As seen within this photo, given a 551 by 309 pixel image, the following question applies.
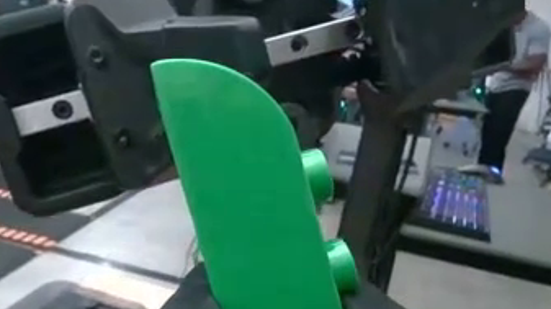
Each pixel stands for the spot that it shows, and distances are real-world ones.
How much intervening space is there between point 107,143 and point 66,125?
1.8 cm

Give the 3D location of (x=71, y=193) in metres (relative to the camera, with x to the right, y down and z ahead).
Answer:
(-0.066, 0.012, 0.165)

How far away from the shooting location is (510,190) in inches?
56.36

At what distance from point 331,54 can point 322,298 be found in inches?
4.51

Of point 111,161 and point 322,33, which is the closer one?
point 111,161

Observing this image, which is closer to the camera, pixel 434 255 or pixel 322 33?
pixel 322 33

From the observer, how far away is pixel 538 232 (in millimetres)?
1139

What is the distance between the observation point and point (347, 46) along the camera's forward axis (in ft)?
0.604

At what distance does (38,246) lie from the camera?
272.1 centimetres

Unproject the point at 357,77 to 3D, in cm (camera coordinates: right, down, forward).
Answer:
(2.7, -2.6, 18.8)

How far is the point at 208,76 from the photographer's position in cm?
8.8

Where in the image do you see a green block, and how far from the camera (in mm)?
(249, 229), 88 mm

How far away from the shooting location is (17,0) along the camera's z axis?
3.893m

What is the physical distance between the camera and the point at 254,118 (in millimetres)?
88

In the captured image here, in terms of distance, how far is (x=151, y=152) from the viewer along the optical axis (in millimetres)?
155

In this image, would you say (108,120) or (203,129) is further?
(108,120)

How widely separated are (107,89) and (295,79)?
2.61 inches

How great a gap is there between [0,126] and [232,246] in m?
0.100
